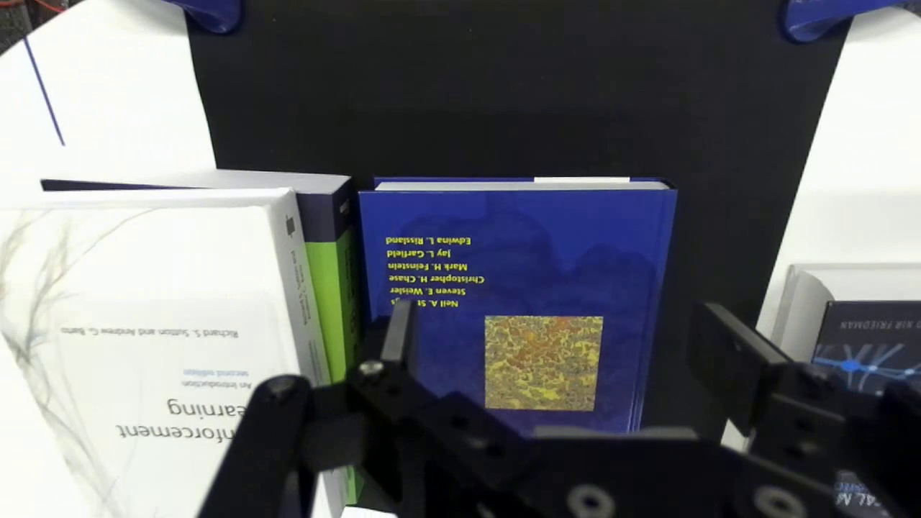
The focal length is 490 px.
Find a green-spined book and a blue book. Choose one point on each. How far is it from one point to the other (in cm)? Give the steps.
Green-spined book: at (324, 191), depth: about 28.7 cm
Blue book: at (526, 260), depth: about 29.7 cm
Difference in the image plane: about 12.6 cm
Depth difference = 29.7 - 28.7 = 1.0 cm
Distance = sqrt(difference in the image plane^2 + depth difference^2) = sqrt(12.6^2 + 1.0^2) = 12.6 cm
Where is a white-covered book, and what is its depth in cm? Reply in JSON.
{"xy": [158, 303], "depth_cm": 27.5}
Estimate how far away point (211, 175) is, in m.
0.31
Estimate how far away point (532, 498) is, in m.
0.07
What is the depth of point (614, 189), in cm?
27.8
